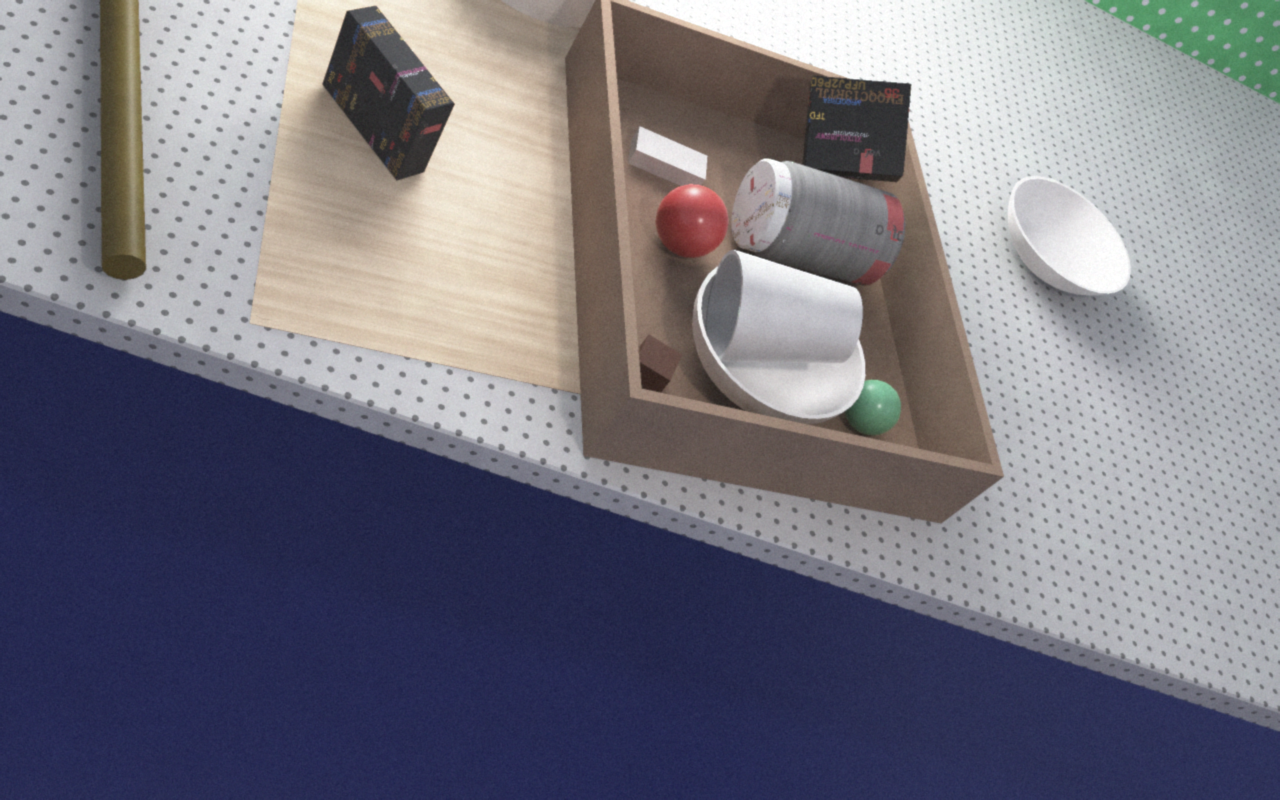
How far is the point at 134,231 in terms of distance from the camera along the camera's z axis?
0.738 meters

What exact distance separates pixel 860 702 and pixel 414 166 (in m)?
1.006

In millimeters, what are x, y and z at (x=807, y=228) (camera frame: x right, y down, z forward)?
(132, -135, 962)

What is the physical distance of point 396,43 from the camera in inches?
33.69

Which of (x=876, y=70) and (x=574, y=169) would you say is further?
(x=876, y=70)

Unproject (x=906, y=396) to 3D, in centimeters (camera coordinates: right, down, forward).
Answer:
(21.8, -0.3, 100.1)

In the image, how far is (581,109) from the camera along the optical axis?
979 millimetres

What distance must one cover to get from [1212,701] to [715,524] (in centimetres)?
46.6

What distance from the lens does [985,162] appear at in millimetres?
1261

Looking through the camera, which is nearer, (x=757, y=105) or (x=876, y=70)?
(x=757, y=105)

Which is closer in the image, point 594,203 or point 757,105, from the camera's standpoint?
point 594,203

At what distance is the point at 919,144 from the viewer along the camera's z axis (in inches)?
48.20

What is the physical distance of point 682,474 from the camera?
855 millimetres

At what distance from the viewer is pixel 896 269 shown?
1.050 meters

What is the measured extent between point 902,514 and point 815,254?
218 mm

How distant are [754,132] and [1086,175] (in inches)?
17.73

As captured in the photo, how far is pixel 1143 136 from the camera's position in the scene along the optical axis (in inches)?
57.11
